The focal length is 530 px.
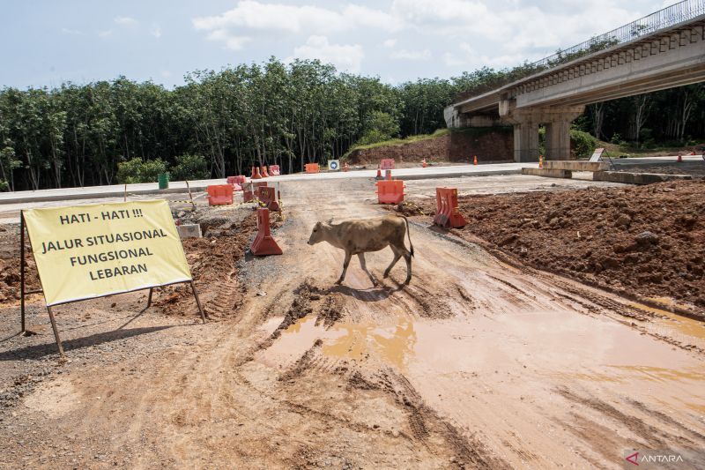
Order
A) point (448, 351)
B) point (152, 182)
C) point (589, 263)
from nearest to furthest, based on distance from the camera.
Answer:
point (448, 351), point (589, 263), point (152, 182)

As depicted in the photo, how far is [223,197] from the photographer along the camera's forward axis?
24.5 metres

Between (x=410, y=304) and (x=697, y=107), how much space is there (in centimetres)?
7112

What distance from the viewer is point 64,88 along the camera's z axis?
5916cm

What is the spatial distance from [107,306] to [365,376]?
5.76m

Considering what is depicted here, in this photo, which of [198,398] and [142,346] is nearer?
[198,398]

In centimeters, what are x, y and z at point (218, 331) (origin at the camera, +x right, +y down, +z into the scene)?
(-203, 148, 810)

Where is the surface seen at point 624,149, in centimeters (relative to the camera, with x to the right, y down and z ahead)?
(3157, -993, 6175)

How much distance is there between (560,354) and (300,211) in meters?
15.2

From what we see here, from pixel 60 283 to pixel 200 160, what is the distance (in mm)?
51782

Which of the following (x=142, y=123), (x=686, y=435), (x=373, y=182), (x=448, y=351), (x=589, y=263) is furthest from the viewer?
(x=142, y=123)

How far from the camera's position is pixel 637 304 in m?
8.75

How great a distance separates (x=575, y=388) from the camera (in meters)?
5.79

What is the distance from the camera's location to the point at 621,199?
45.6ft

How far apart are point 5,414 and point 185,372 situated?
6.10ft

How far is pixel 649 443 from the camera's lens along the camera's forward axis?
4637 mm

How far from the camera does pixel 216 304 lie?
31.4 ft

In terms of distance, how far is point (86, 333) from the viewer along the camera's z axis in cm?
810

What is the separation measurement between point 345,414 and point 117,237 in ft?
17.0

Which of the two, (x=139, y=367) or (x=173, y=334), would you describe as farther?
(x=173, y=334)

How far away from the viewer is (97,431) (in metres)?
5.14

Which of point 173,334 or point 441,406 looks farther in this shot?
point 173,334

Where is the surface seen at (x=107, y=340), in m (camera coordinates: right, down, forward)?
(-3.56, 1.54, 7.75)
